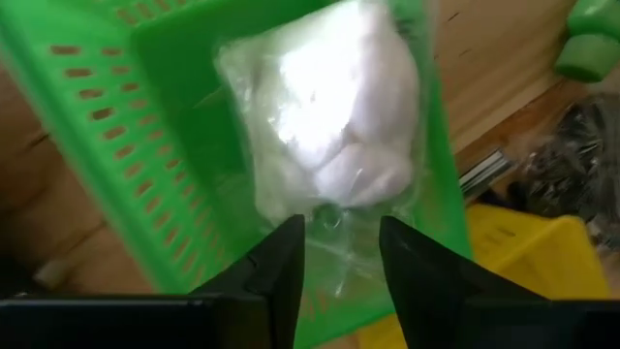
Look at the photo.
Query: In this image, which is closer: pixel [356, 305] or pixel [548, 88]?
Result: Pixel [356, 305].
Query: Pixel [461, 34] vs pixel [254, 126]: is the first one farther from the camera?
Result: Yes.
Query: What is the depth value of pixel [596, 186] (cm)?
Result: 17.4 cm.
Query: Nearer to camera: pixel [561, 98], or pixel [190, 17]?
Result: Pixel [190, 17].
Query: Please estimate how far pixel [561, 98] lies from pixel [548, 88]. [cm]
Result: 0.9 cm.
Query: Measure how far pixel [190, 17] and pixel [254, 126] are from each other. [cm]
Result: 5.7 cm.
